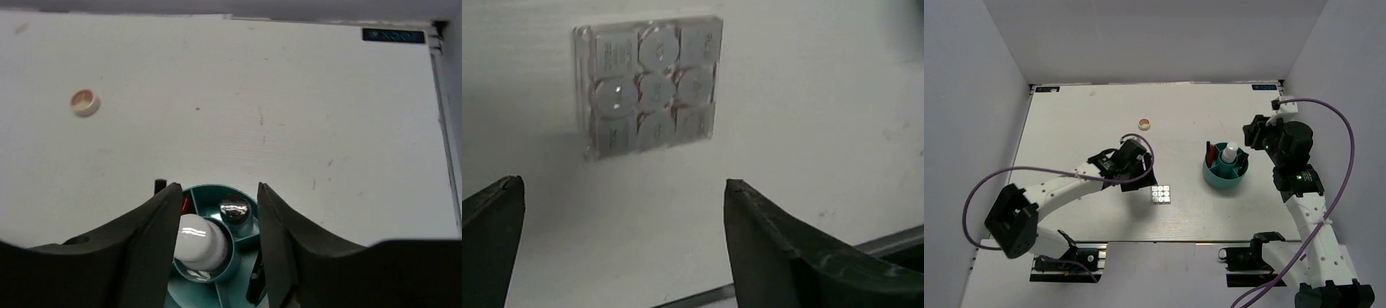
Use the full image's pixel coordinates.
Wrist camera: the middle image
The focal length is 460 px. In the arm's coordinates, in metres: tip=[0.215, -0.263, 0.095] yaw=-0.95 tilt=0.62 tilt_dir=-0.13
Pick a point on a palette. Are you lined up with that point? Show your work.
Palette: at (647, 85)
Going straight down, the gripper lands at: (553, 105)
Offset right in the image ~ 0.043 m
Offset up in the image ~ 0.007 m
Image right, in the arm's axes = (cos(yaw), sin(yaw)) = (cos(-0.95), sin(-0.95)) = (0.582, -0.813)
Image up, in the arm's axes = (-sin(yaw), cos(yaw)) = (0.813, 0.582)
Move = offset right * image right + offset up * image up = 0.043 * (0.582, -0.813) + 0.007 * (0.813, 0.582) = (0.031, -0.031) m
Goal = tip + move = (0.215, -0.263) + (0.031, -0.031) = (0.246, -0.294) m
Distance to move = sqrt(0.031**2 + (-0.031)**2) = 0.044 m
Lined up (within 0.02 m)? 0.044 >= 0.02, so no
